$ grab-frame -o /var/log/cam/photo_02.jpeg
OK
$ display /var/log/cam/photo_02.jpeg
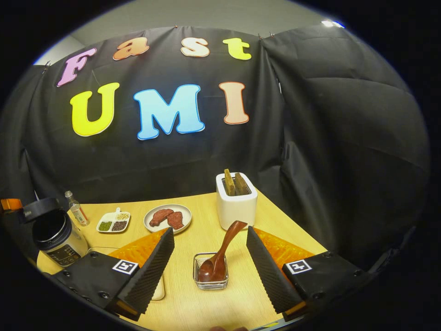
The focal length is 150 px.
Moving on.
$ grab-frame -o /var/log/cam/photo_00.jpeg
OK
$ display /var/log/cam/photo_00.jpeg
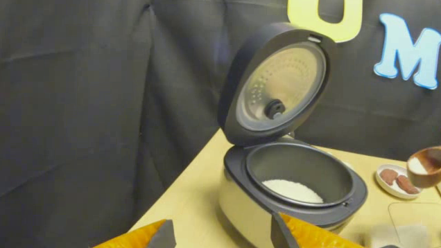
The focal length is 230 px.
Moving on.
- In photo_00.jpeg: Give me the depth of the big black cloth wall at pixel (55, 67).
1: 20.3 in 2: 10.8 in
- 1: 20.3 in
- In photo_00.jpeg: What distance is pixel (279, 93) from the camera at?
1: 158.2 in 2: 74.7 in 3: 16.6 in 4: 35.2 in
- 3: 16.6 in
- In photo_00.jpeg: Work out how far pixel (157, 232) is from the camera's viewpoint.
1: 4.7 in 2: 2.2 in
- 1: 4.7 in
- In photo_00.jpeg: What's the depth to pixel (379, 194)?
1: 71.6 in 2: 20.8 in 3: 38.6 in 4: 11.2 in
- 2: 20.8 in
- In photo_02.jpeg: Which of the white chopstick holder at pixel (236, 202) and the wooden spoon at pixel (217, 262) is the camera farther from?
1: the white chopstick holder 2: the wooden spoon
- 1: the white chopstick holder
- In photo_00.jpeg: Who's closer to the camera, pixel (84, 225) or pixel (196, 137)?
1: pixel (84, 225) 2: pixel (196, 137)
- 1: pixel (84, 225)
